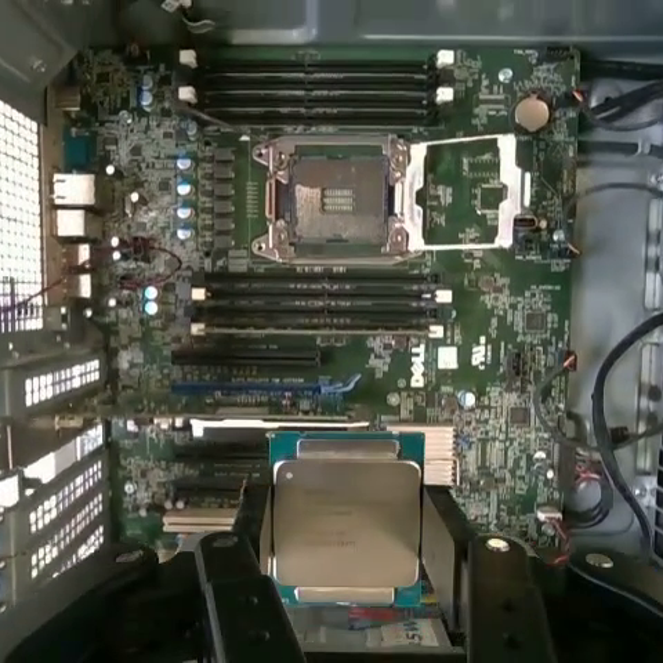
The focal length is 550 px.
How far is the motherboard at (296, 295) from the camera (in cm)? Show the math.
Physical size ≈ 28.9 cm
Edge pixels: (95, 295), (568, 295)
Size in pixels = 568 - 95 = 473 px
Distance from the camera = focal length × physical size / size in pixels = 550 × 28.9 / 473 = 33.6 cm
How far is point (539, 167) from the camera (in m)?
0.327
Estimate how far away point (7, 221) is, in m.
0.264
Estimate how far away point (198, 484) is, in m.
0.343
